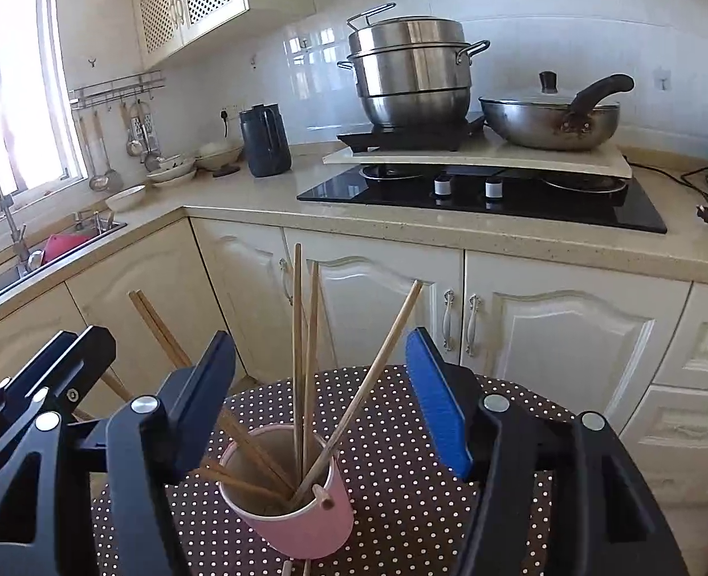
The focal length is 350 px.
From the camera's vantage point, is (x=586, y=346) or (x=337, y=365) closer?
(x=586, y=346)

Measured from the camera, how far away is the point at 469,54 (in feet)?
2.055

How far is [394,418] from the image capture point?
36.8 cm

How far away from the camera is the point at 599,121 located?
461 mm

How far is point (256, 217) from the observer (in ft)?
2.588

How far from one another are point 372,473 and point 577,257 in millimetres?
402

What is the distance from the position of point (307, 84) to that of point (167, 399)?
1364 millimetres

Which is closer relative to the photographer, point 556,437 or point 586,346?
point 556,437

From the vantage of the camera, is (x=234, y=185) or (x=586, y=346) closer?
(x=586, y=346)

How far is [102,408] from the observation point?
0.821 metres

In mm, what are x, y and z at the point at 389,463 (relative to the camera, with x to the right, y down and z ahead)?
(37, 174, 318)

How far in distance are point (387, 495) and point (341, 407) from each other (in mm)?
126

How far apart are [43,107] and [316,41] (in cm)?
118.9

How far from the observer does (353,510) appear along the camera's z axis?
280 mm

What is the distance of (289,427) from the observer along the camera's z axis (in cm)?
24.4

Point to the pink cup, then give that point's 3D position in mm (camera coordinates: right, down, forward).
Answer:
(298, 522), at (-31, 152, 188)

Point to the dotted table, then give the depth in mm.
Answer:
(432,522), 256 mm

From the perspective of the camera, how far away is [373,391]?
0.403 metres

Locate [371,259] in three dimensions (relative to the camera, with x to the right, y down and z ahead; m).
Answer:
(0.035, -0.055, 0.679)
